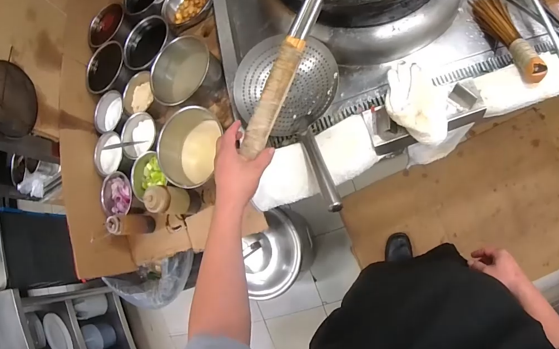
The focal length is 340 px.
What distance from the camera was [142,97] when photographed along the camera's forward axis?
855mm

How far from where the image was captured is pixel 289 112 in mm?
768

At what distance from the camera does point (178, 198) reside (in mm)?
780

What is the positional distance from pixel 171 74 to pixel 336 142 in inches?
17.76

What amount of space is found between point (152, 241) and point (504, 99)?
89.3 centimetres

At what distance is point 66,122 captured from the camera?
76.7 centimetres

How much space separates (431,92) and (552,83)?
0.991ft

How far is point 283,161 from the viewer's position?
0.715 m

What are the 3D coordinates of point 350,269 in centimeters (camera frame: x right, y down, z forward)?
(27.9, 39.2, 134.7)

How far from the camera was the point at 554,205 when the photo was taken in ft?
3.545

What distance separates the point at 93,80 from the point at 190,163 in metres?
0.429

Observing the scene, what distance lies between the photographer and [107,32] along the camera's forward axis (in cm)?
96.0

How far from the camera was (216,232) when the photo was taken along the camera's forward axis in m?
0.495

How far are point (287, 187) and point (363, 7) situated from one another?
0.409 metres

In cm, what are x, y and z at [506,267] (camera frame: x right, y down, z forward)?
(38.2, 17.2, 48.2)

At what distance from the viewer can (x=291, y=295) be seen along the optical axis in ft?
4.740

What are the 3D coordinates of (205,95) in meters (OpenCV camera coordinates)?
(-0.185, -0.186, 0.806)

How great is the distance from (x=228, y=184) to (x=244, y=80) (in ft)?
1.081
